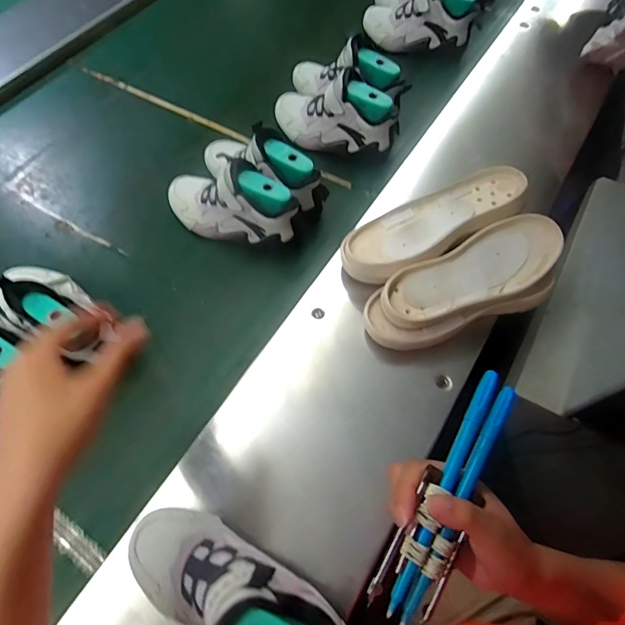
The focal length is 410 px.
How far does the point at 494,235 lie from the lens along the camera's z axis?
0.523 metres

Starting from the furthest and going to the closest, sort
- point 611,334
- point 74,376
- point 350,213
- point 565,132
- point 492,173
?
1. point 565,132
2. point 350,213
3. point 492,173
4. point 611,334
5. point 74,376

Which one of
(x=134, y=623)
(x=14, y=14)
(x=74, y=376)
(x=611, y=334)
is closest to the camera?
(x=74, y=376)

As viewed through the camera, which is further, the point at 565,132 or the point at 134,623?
the point at 565,132

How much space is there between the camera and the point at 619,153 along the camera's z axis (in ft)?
2.731

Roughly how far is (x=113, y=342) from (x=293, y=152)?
1.263 feet

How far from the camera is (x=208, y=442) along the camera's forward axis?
48.5 centimetres

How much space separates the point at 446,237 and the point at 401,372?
0.600ft

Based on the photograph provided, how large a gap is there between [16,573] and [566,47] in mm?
1019

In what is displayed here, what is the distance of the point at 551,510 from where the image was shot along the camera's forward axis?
697 millimetres

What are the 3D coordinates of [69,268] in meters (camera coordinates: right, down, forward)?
(-0.372, -0.067, 0.626)

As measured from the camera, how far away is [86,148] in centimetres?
75.7

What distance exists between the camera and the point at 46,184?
718mm

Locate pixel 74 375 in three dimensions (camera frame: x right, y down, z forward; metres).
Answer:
(-0.162, 0.043, 0.279)

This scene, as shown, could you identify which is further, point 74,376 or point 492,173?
point 492,173

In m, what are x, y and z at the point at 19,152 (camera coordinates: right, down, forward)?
(-0.542, -0.297, 0.759)

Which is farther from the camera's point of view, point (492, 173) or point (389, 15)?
point (389, 15)

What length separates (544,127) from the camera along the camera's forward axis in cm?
79.1

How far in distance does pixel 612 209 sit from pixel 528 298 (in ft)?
0.900

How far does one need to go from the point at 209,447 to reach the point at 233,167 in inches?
14.12

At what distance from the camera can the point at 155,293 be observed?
0.605 metres

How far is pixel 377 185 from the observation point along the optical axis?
673mm

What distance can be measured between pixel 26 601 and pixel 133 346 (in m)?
0.166
